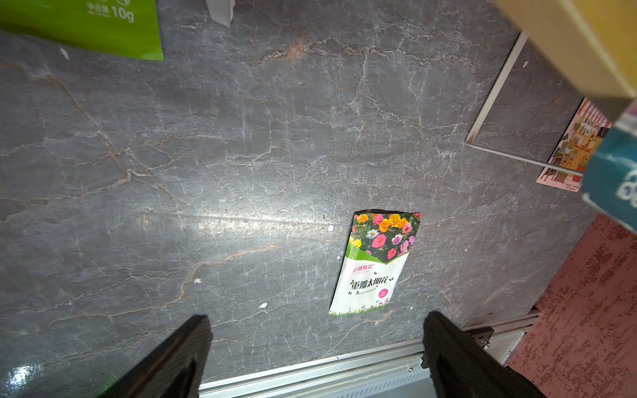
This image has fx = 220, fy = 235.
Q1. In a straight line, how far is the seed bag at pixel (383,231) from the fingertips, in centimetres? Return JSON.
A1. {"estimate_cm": 19.6}

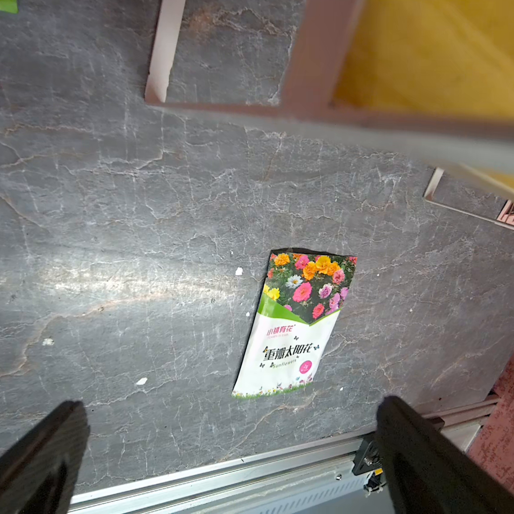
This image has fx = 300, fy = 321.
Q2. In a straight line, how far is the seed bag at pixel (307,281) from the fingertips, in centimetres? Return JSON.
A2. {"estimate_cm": 19.4}

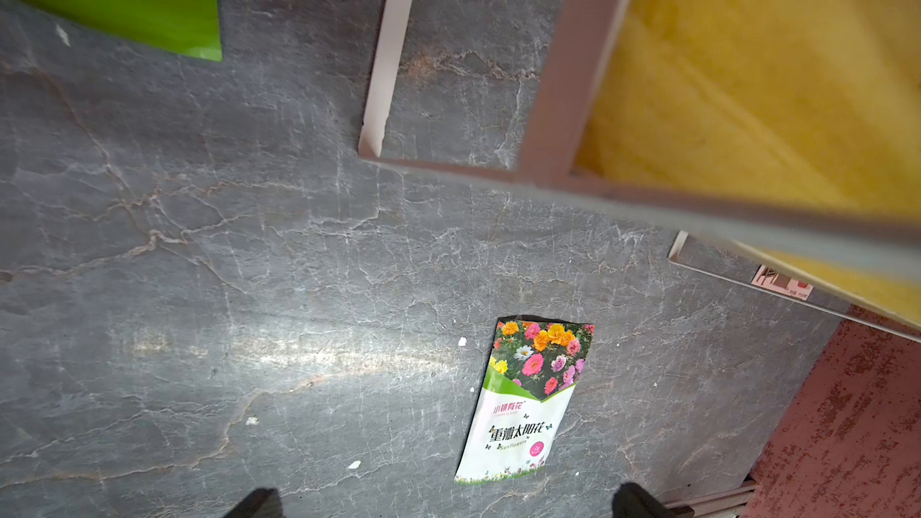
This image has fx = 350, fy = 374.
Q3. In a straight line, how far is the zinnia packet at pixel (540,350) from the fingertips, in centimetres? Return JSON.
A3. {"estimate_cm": 20.1}

